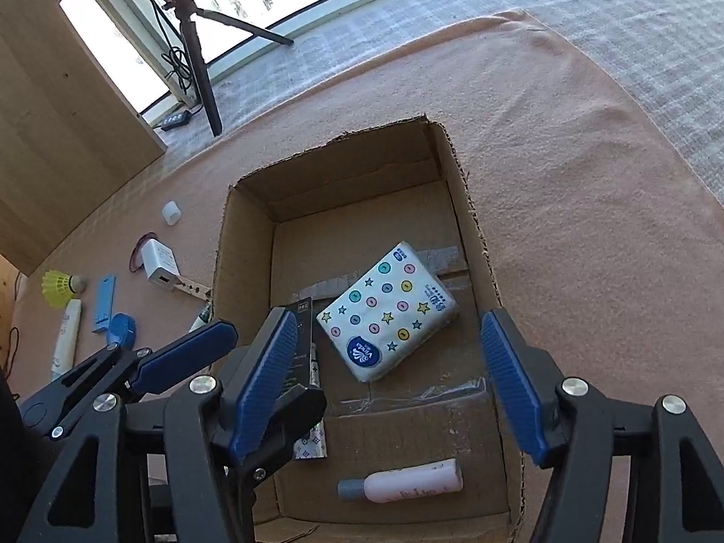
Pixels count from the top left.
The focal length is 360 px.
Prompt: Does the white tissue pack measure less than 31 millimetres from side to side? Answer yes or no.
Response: No

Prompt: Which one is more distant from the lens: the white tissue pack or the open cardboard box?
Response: The open cardboard box

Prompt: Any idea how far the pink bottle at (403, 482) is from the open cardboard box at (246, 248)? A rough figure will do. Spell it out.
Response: One hundred ninety-eight millimetres

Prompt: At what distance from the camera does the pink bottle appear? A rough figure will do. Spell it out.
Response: One hundred sixty-one millimetres

